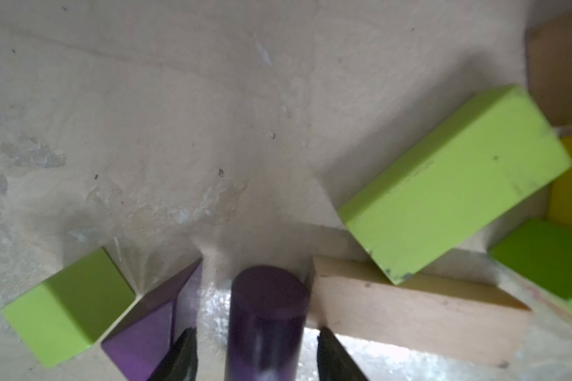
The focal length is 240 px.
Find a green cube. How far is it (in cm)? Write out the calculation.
Position in the image: (64, 314)
Opposite edges: (51, 277), (93, 342)
Apparent size = sqrt((93 - 51)**2 + (342 - 277)**2) = 77 px
True size ~ 2.9 cm
Distance = focal length * true size / apparent size = 240 * 2.9 / 77 = 9.0 cm
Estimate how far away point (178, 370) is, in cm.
7.6
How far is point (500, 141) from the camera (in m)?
0.068
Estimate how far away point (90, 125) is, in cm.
10.1
